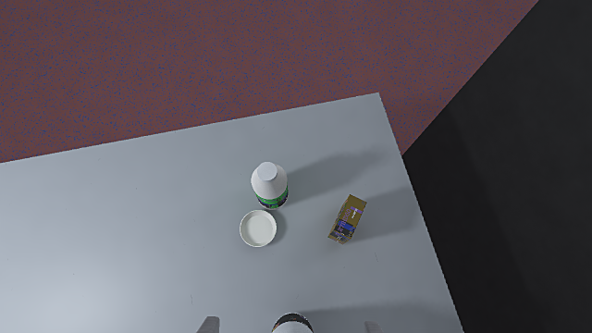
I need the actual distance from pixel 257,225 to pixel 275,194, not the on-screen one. 11.1 centimetres.
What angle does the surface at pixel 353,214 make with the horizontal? 0 degrees.
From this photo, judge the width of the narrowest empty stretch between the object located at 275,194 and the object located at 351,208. 9.9 centimetres.
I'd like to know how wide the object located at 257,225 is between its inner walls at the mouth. 6.5 centimetres.
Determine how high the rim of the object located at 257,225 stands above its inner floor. 1.2 centimetres.
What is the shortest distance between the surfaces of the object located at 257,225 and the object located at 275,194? 0.7 centimetres.
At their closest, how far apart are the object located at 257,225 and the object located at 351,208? 9.5 centimetres.
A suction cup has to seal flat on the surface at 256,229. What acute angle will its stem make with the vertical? 0 degrees.
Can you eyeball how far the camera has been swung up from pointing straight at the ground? 20 degrees.
